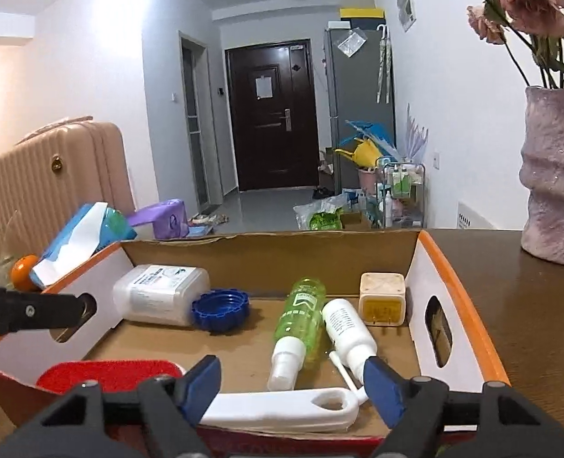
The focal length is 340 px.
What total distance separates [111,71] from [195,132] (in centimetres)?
142.8

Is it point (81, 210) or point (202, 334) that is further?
point (81, 210)

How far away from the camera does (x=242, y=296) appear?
0.309 meters

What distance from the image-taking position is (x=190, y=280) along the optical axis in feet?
1.017

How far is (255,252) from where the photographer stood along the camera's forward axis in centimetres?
33.1

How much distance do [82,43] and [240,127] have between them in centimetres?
263.0

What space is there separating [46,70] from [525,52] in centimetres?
359.7

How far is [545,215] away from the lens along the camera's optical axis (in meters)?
0.363

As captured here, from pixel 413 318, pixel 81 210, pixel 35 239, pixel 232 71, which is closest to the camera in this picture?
pixel 413 318

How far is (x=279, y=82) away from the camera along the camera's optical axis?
4.422 m

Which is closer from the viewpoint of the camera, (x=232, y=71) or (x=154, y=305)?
(x=154, y=305)

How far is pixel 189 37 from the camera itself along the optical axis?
3.299m

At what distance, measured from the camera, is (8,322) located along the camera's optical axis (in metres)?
0.110

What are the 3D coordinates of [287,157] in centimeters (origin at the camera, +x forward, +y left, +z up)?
(472.8, -7.5, 101.0)

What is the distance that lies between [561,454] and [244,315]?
271 mm

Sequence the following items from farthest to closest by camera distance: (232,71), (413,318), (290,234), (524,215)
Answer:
(232,71), (524,215), (290,234), (413,318)

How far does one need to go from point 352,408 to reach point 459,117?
4.746 ft

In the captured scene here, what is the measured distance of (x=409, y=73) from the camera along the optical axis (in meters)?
2.052

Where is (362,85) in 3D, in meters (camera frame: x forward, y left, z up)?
(2.687, -0.672, 1.254)

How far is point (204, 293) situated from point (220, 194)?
13.078 feet

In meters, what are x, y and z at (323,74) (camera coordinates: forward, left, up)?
(4.300, -0.537, 2.143)

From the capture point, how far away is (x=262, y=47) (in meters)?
4.277
